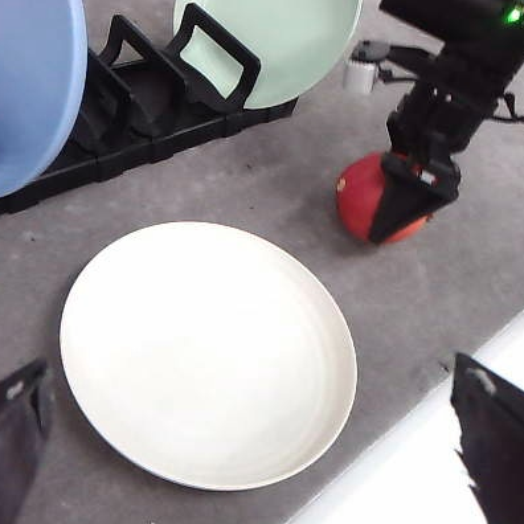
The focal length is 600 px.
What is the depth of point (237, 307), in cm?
45.3
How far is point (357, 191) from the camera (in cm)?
51.4
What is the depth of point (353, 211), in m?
0.518
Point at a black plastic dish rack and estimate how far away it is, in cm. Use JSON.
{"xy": [150, 107], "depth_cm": 55.1}
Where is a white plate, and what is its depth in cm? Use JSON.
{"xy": [208, 349], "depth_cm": 42.2}
